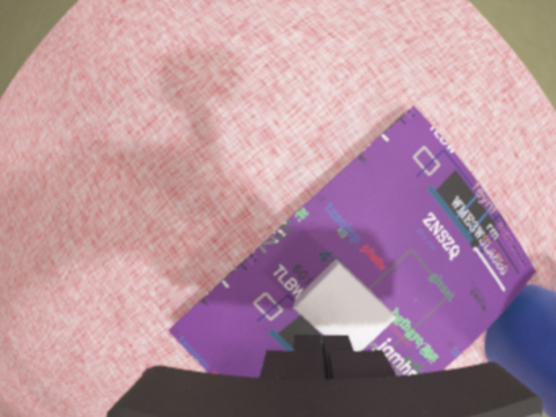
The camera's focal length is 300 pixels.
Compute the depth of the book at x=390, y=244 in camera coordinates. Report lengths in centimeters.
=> 18.2 centimeters
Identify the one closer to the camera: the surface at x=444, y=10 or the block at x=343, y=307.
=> The block at x=343, y=307
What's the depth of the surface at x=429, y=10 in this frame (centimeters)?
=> 19.5 centimeters
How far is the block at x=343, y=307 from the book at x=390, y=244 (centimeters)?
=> 5.2 centimeters
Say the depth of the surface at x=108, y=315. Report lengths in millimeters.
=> 229 millimeters
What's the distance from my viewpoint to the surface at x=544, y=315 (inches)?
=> 5.3 inches
